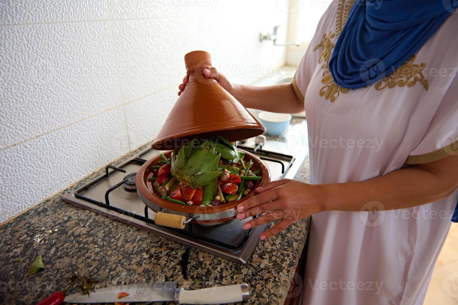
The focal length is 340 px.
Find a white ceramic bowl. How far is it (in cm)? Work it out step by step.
Position in the image: (275, 122)
Edge pixels: (258, 118), (289, 124)
Size in pixels = √((289 - 258)² + (124 - 118)²) = 32 px
Real size ≈ 11.9 cm
Depth = focal length × real size / size in pixels = 340 × 11.9 / 32 = 126.4 cm
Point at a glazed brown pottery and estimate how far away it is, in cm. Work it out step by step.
Position in the image: (193, 210)
Edge pixels: (139, 193), (270, 180)
Size in pixels = √((270 - 139)² + (193 - 180)²) = 132 px
Real size ≈ 25.9 cm
Depth = focal length × real size / size in pixels = 340 × 25.9 / 132 = 66.7 cm
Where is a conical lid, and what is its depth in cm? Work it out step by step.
Position in the image: (205, 110)
Edge pixels: (173, 105), (263, 126)
Size in pixels = √((263 - 173)² + (126 - 105)²) = 92 px
Real size ≈ 18.0 cm
Depth = focal length × real size / size in pixels = 340 × 18.0 / 92 = 66.5 cm
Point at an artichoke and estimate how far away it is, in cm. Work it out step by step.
Position in the image: (195, 164)
Edge pixels: (171, 170), (219, 159)
Size in pixels = √((219 - 171)² + (170 - 159)²) = 49 px
Real size ≈ 10.3 cm
Depth = focal length × real size / size in pixels = 340 × 10.3 / 49 = 71.5 cm
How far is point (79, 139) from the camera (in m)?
0.91
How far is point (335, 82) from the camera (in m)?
0.75
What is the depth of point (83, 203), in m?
0.84
